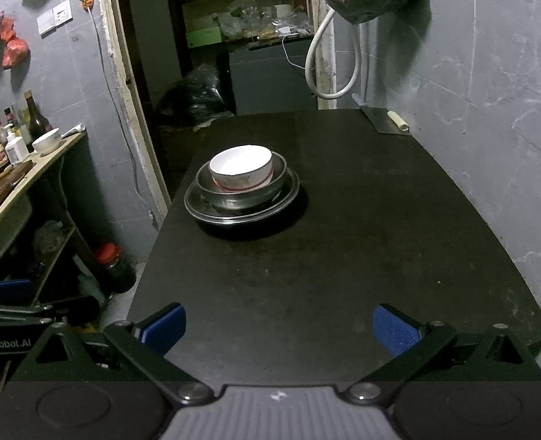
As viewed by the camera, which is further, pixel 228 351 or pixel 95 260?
pixel 95 260

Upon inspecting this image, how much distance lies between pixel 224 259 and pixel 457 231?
316 mm

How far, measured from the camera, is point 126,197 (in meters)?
1.22

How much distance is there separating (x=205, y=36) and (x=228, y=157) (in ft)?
6.19

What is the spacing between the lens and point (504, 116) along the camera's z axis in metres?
0.28

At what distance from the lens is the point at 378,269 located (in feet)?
1.03

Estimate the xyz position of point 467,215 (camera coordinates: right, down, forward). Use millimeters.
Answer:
(295, -10, 369)

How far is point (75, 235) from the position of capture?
1.15 metres

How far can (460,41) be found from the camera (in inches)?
13.13

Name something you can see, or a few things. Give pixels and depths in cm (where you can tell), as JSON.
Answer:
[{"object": "side counter", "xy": [14, 196]}, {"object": "steel bowl", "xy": [232, 194], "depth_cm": 36.3}, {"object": "black table", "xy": [335, 269], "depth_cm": 32.4}, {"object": "white bowl", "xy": [242, 168], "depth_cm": 37.8}, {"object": "steel plate", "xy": [196, 204], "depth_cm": 40.1}, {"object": "cleaver", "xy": [388, 120], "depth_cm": 66.4}]

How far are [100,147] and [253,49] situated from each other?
80.0 cm

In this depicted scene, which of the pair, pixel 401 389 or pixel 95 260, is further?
pixel 95 260

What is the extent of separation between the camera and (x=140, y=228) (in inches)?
52.41

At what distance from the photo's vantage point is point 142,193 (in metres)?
1.21

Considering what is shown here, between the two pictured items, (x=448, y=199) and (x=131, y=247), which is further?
(x=131, y=247)

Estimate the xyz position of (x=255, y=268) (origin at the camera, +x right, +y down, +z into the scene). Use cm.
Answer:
(-1.8, 5.7, 33.9)

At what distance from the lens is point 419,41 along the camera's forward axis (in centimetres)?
46.7

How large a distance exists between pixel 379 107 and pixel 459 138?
1.393 feet
